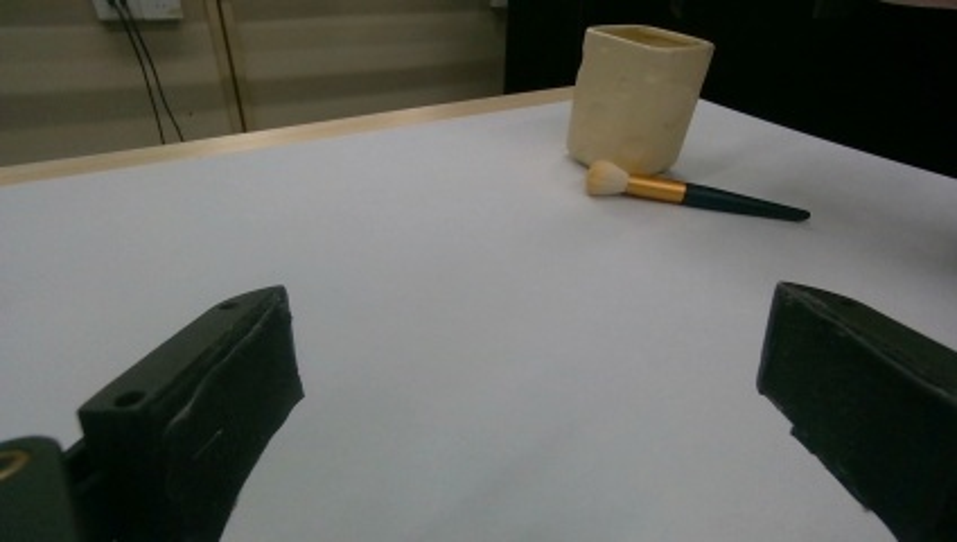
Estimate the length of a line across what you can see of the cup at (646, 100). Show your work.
Physical size ≈ 9.4 cm
Endpoints: (577, 87), (692, 110)
Size in pixels = √((692 − 577)² + (110 − 87)²) = 117 px
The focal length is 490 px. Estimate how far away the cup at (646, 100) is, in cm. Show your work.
Depth = focal length × physical size / size in pixels = 490 × 9.4 / 117 = 39.4 cm
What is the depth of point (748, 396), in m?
0.232
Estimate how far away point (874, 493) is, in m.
0.070
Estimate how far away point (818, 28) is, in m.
0.758
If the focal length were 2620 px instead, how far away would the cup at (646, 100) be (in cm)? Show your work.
Depth = focal length × physical size / size in pixels = 2620 × 9.4 / 117 = 210.5 cm
